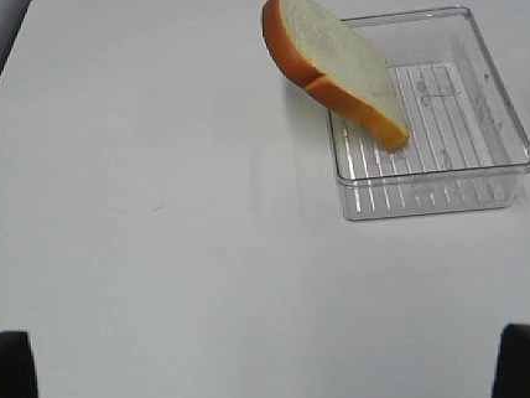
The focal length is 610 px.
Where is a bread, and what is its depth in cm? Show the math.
Pixel: (317, 51)
Edges: (263, 10), (405, 118)
Span in the image = √((405 - 263)² + (118 - 10)²) = 178 px
Real span ≈ 13.9 cm
Depth = focal length × real span / span in the image = 610 × 13.9 / 178 = 47.6 cm
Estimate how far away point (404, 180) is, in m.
0.41
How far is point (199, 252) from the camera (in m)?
0.44
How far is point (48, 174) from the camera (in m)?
0.51
